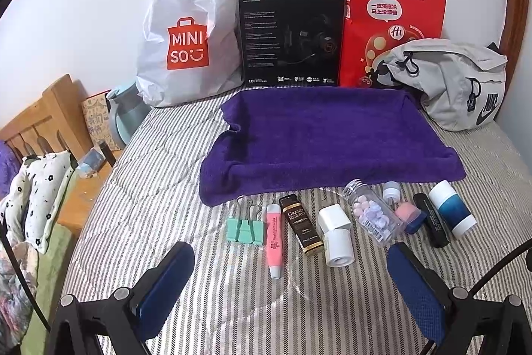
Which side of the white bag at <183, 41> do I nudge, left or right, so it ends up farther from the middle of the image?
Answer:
right
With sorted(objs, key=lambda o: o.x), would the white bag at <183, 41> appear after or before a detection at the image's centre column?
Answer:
before
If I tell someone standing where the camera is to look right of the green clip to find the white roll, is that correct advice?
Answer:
yes
